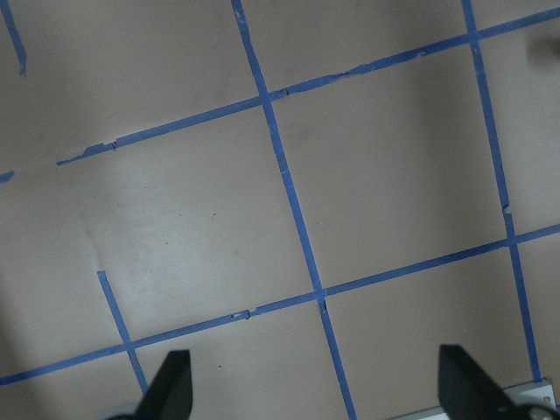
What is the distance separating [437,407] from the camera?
526 millimetres

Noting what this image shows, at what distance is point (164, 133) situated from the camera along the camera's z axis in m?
0.463

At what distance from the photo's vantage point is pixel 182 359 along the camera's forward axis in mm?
139

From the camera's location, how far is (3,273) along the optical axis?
0.491 m

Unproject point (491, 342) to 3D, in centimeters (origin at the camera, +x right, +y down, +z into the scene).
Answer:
(26.3, 16.7, 51.1)

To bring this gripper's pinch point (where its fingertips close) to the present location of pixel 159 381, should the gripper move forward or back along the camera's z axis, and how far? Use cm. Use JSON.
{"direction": "back", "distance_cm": 3.8}

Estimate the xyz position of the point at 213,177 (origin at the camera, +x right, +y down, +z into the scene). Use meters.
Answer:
(-0.080, -0.038, 0.472)

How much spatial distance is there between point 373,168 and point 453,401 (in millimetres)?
360

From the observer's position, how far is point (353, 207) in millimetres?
479

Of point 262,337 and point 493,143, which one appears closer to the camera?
point 493,143

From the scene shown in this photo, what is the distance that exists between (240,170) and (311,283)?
162 millimetres

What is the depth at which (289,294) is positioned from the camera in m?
0.498

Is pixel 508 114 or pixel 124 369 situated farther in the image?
pixel 124 369

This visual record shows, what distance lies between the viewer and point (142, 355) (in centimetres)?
51.1

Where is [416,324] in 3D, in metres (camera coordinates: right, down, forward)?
(0.168, 0.142, 0.506)

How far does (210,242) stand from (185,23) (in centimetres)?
24.7

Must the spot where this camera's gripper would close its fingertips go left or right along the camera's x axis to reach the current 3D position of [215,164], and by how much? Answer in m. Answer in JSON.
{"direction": "left", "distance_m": 0.088}

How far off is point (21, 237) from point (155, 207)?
0.166 m

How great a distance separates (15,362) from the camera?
0.512 metres

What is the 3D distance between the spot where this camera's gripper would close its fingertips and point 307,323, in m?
0.355

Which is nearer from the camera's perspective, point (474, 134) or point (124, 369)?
point (474, 134)

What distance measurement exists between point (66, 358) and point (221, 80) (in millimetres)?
393

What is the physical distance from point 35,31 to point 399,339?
0.554 m

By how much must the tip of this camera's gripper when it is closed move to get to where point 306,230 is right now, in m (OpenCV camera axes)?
(0.018, -0.033, 0.324)

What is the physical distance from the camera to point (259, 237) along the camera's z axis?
1.591 ft
